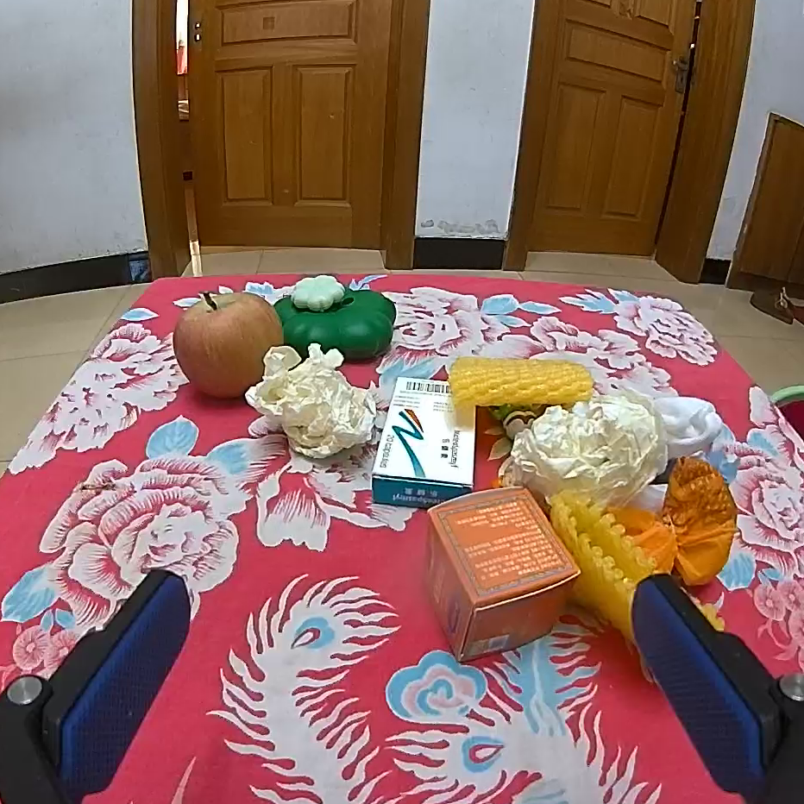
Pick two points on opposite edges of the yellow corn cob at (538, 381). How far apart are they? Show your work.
True size ~ 7.6 cm
Edges: (449, 381), (592, 381)
Size in the image = 592 - 449 = 143 px
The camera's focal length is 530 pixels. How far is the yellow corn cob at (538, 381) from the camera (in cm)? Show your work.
Distance = focal length * true size / size in the image = 530 * 7.6 / 143 = 28.2 cm
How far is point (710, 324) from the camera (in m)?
1.80
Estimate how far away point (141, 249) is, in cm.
169.4
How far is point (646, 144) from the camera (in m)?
1.97
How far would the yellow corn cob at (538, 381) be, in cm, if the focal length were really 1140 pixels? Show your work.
Distance = focal length * true size / size in the image = 1140 * 7.6 / 143 = 60.6 cm
